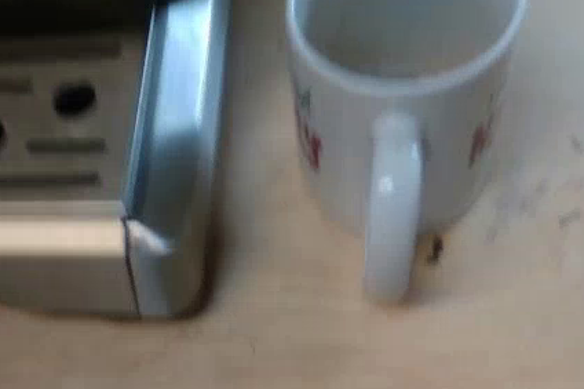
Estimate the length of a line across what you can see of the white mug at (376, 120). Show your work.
Physical size ≈ 7.1 cm
Edge pixels: (296, 120), (495, 120)
Size in the image = 495 − 296 = 199 px
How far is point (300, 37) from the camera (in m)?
0.293
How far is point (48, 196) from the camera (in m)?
0.329
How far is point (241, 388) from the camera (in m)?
0.342
